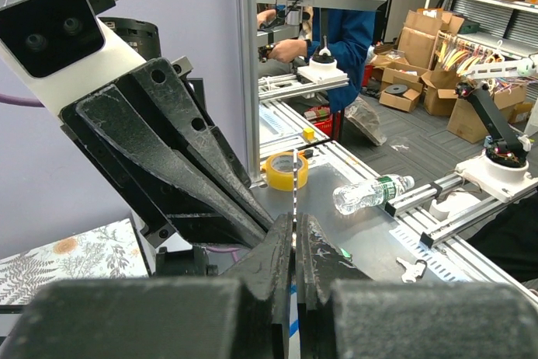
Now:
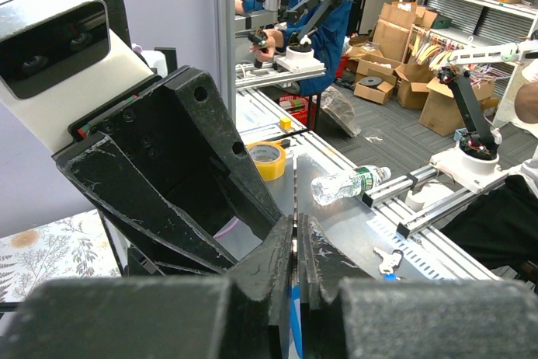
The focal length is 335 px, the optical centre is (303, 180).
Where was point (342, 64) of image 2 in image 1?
[367, 73]
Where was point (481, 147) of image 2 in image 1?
[509, 154]
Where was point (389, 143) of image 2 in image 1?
[416, 151]
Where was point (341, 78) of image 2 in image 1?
[366, 86]
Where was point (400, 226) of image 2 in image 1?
[423, 236]
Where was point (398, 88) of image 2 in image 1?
[425, 95]
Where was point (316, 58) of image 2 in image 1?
[339, 69]
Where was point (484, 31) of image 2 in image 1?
[515, 34]
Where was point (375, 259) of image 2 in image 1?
[397, 269]
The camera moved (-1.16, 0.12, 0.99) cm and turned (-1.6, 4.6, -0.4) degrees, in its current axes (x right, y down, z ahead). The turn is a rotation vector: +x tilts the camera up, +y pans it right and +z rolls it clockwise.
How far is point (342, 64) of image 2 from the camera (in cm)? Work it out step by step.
Same point in image 1: (367, 73)
Lens distortion: small
With the camera's turn undone = (367, 73) rotated by (1.6, -4.6, 0.4) degrees = (341, 64)
Shift in x = 341 - 342 = -1 px, too small to triangulate
Depth ≈ 351.5 cm
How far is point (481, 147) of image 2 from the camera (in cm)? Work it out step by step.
Same point in image 1: (509, 154)
Lens distortion: small
With the camera's turn undone = (509, 154) rotated by (1.6, -4.6, 0.4) degrees = (474, 147)
Shift in x = 474 - 481 = -7 px, too small to triangulate
Depth ≈ 83.0 cm
